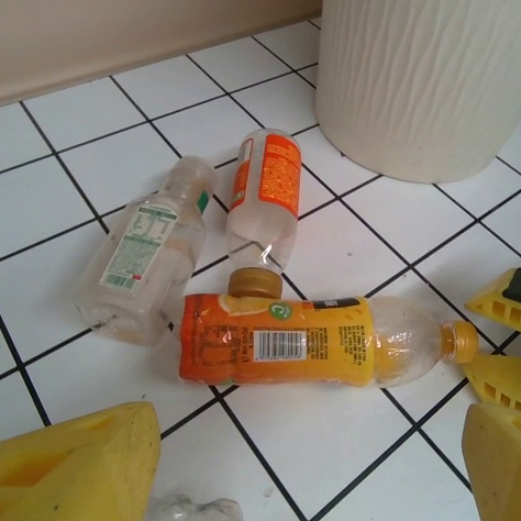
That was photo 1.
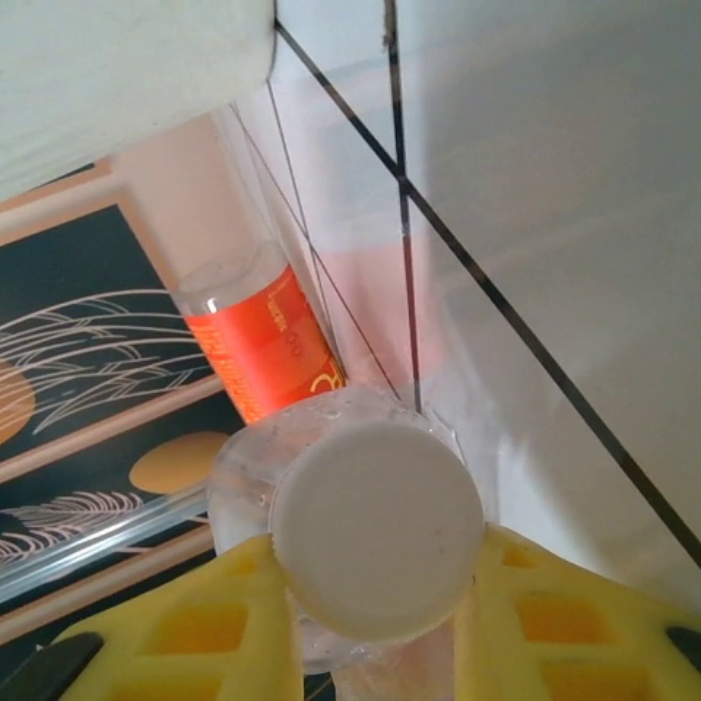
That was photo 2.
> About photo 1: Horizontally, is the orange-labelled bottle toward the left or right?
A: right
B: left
A
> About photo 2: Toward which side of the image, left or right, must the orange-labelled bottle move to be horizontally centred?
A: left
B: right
B
